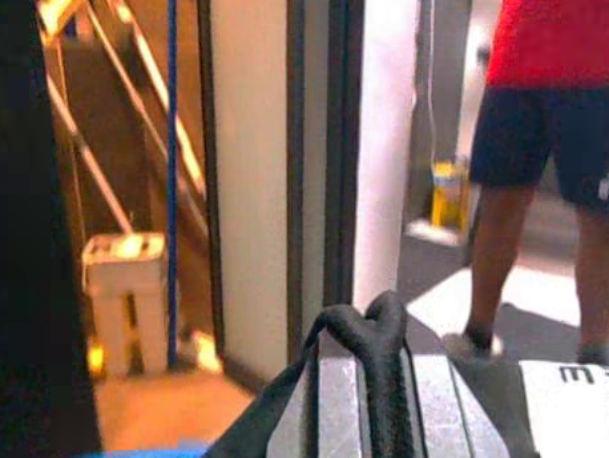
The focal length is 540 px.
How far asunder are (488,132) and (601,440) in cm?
111.0

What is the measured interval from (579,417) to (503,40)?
44.64 inches

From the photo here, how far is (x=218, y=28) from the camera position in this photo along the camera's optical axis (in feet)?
3.49

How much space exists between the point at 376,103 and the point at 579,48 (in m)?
0.39

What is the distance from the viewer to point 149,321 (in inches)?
50.71

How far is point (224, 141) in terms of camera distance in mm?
1111

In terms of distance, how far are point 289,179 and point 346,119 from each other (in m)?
0.17

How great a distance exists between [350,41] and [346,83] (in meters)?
0.07

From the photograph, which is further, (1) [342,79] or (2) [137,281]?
(2) [137,281]

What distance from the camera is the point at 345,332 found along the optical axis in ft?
0.30

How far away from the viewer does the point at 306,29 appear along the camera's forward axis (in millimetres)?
1000

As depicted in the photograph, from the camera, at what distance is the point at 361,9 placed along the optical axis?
1008mm

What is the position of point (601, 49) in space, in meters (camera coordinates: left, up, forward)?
(-0.546, 0.329, 0.997)

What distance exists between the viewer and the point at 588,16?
1.00 metres

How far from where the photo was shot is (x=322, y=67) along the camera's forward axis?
102.1cm

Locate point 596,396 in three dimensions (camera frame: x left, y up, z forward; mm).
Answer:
(-75, -43, 135)

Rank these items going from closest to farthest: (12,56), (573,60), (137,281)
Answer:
(12,56) < (573,60) < (137,281)

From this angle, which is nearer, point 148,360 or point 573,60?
point 573,60

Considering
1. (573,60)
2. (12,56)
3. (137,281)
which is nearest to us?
(12,56)

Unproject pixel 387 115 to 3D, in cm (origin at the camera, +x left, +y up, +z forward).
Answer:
(-17.4, 23.8, 114.1)

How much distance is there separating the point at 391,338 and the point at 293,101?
90.9 cm

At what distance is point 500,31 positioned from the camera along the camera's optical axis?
3.723 feet

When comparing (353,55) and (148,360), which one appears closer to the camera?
(353,55)
